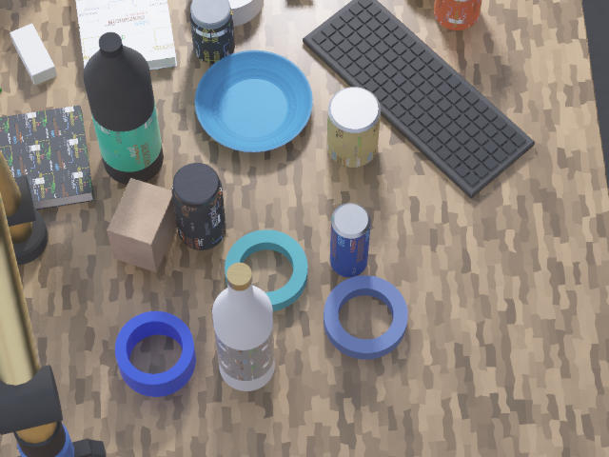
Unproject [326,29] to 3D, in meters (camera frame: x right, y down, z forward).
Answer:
(0.034, -0.299, 2.410)

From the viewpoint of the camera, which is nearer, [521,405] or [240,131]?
[521,405]

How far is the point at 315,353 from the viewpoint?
220.1 cm

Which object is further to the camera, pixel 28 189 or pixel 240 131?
pixel 240 131

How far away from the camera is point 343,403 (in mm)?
2169

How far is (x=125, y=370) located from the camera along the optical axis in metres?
2.14

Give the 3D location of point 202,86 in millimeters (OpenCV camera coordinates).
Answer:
(-150, -209, 2361)

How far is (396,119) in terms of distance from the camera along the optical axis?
2346mm

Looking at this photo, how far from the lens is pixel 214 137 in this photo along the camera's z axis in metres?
2.32

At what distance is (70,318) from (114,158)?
0.758ft

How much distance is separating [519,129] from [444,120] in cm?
10.9

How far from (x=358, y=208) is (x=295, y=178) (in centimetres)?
19.6

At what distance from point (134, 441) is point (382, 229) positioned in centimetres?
46.0

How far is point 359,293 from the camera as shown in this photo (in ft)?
7.32

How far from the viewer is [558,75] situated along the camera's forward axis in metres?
2.40

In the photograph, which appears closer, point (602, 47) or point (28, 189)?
point (28, 189)

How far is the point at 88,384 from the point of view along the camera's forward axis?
2.18 meters
